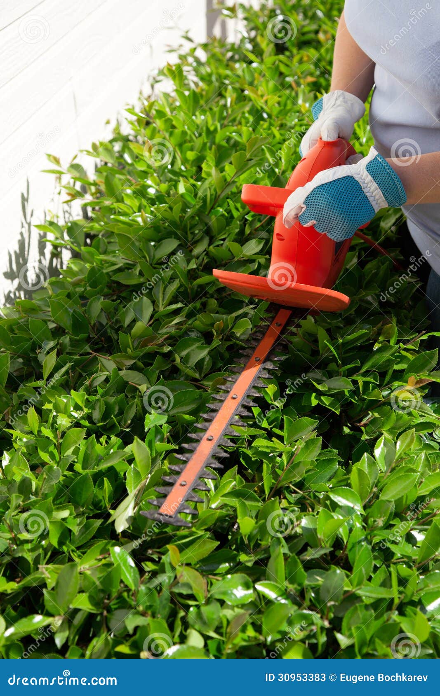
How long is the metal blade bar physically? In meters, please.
0.38

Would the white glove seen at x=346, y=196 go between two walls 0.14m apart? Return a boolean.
True

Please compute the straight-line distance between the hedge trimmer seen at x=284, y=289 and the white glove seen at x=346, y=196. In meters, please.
0.18

